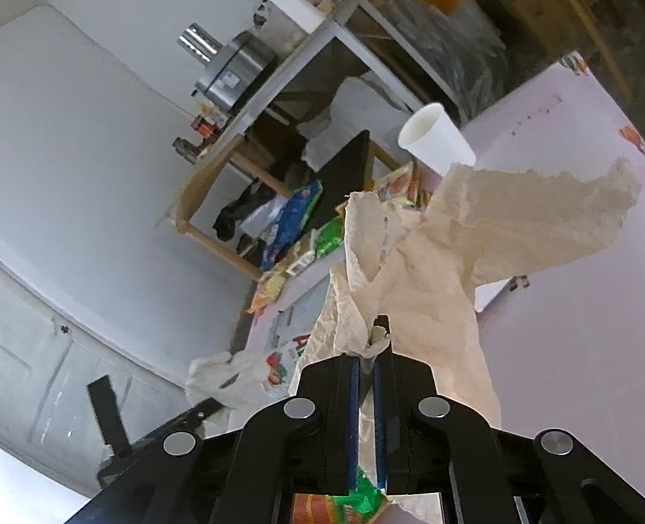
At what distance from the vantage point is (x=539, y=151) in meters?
0.360

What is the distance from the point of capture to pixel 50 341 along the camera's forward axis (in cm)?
170.0

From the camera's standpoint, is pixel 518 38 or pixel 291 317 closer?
pixel 291 317

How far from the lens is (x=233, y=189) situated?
7.631 ft

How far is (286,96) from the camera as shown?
208.9 cm

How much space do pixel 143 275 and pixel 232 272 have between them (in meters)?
0.571

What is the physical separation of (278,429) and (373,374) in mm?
35

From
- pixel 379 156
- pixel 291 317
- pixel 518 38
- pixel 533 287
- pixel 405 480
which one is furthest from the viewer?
pixel 518 38

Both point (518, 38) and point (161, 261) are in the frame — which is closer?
point (518, 38)

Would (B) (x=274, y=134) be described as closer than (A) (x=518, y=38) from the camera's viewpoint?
No

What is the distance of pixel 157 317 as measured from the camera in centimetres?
201.0

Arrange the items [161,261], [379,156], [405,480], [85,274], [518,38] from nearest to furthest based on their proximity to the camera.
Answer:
[405,480] → [379,156] → [518,38] → [85,274] → [161,261]

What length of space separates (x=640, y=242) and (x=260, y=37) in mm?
1387

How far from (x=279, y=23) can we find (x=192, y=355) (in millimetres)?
1700

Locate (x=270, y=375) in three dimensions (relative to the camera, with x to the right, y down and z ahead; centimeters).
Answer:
(-6.1, 12.8, 42.9)

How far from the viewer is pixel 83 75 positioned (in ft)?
6.906

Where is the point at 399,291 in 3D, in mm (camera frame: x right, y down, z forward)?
(25, 10, 126)

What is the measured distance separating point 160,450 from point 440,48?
5.380 feet

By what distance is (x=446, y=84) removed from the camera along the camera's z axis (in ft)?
4.643

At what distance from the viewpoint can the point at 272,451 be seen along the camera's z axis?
0.068 meters

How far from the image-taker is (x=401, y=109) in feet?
5.161

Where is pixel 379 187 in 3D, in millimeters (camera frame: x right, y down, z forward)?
(84, -112, 573)

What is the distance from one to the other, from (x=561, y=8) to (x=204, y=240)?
148.7 centimetres
